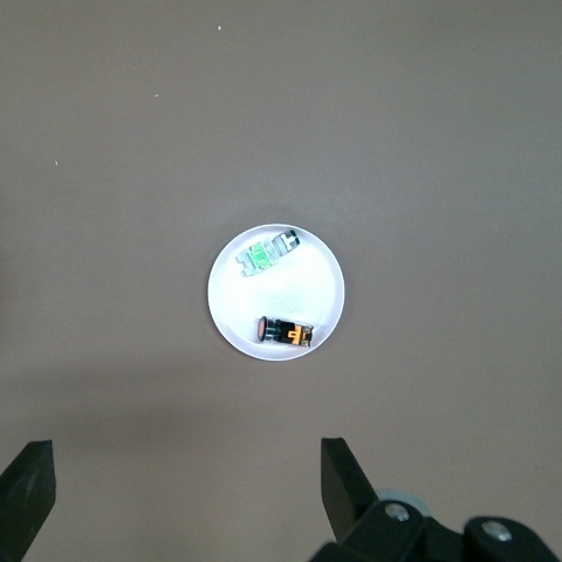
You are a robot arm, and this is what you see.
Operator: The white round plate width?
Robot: 0.184 metres
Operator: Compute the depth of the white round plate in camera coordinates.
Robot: 0.626 metres
